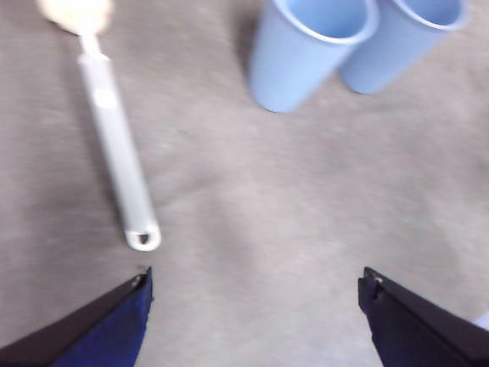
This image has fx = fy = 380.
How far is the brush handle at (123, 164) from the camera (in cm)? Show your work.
Physical span ~ 16.5 cm
Edge pixels: (93, 53), (147, 250)
Span in pixels = sqrt((147 - 93)**2 + (250 - 53)**2) = 204 px
Depth = focal length * physical span / span in pixels = 380 * 16.5 / 204 = 30.7 cm
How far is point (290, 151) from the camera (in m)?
0.361
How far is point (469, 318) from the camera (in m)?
0.351
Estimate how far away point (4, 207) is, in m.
0.270
